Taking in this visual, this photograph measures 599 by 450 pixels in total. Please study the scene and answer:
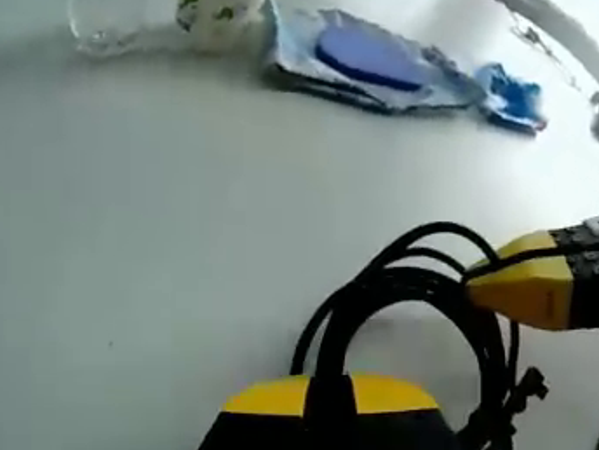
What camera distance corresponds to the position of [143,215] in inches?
6.12

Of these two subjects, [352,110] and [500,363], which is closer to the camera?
[500,363]

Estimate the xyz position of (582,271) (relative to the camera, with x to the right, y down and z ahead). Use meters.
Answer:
(0.110, 0.019, 0.113)

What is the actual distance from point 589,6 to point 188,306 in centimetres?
267.8

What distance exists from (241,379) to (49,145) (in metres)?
0.15

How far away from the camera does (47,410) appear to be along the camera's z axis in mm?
99

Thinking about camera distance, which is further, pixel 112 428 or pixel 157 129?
pixel 157 129

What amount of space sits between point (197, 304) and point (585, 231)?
0.591 ft

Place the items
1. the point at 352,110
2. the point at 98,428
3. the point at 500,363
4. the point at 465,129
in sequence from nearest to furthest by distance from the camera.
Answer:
the point at 98,428 < the point at 500,363 < the point at 352,110 < the point at 465,129

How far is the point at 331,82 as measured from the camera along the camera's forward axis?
0.25 m

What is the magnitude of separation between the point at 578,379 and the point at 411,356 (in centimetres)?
15.6

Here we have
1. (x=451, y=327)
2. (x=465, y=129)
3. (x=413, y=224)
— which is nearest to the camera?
(x=451, y=327)

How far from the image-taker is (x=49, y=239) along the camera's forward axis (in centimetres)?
13.2

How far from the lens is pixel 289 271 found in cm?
16.7

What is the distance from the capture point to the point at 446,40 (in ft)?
1.46

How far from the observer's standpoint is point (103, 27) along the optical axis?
186 millimetres

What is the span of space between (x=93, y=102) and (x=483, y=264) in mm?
223

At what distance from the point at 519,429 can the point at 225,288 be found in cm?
17.6

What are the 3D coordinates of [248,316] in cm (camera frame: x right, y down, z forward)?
(-2.1, 3.8, 14.9)

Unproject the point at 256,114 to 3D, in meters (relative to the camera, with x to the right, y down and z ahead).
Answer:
(-0.026, -0.067, 0.217)

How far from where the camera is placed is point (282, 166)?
0.20 meters

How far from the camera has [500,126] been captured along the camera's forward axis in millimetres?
343

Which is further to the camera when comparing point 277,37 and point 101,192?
point 277,37
